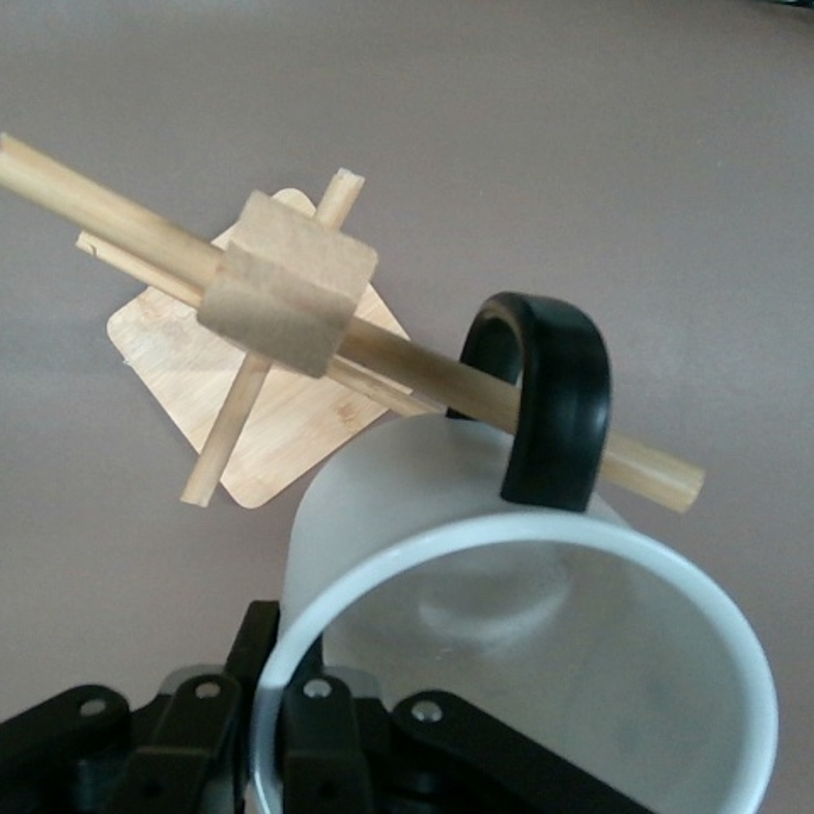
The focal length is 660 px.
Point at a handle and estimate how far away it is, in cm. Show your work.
Location: (541, 340)
Edge pixels: (518, 503), (547, 298)
Size in the image = sqrt((547 - 518)**2 + (503 - 298)**2) = 207 px
Physical size ~ 3.9 cm
Depth = focal length * physical size / size in the image = 660 * 3.9 / 207 = 12.4 cm
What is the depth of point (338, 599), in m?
0.113
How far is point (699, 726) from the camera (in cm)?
13.5
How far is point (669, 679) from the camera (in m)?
0.145
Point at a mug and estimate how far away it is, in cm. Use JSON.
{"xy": [514, 597], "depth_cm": 19.6}
